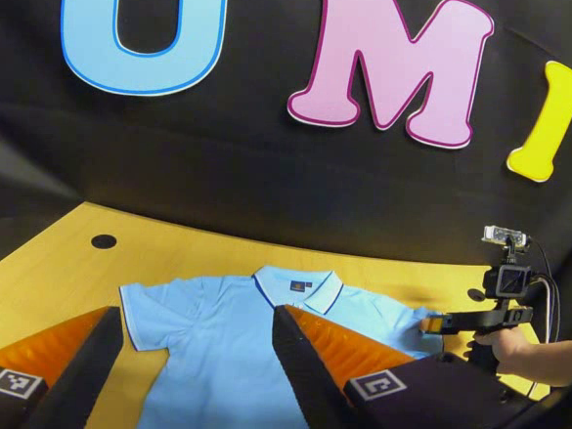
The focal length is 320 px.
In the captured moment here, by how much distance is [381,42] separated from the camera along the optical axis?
0.381m

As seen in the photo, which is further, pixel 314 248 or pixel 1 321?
pixel 314 248

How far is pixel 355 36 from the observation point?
37.6cm

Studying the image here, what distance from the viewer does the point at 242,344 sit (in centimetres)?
39.6

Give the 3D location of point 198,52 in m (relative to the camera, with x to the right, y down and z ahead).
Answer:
(-0.114, -0.264, 0.379)

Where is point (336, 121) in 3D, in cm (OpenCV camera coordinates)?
(8.3, -15.6, 45.7)

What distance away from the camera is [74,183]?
1.792 ft

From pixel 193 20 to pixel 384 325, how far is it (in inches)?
24.71

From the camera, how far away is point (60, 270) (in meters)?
0.410

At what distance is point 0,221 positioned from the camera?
50.4cm

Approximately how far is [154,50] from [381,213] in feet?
1.660

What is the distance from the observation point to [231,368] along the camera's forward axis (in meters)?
0.352

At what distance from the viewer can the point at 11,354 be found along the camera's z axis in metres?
0.075

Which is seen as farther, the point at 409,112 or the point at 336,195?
the point at 336,195

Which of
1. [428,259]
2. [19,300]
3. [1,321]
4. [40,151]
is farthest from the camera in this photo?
[428,259]

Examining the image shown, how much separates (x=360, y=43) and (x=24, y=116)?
2.057 feet

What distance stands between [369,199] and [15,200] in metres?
0.758

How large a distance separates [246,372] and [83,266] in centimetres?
32.9

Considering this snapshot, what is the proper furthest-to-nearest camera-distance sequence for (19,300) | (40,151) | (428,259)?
1. (428,259)
2. (40,151)
3. (19,300)

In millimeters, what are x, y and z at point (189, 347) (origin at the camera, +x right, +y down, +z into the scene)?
(-117, 210, 379)

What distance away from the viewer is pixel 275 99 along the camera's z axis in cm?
43.5

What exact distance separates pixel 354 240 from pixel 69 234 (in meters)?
0.564

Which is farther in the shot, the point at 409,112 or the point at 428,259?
the point at 428,259
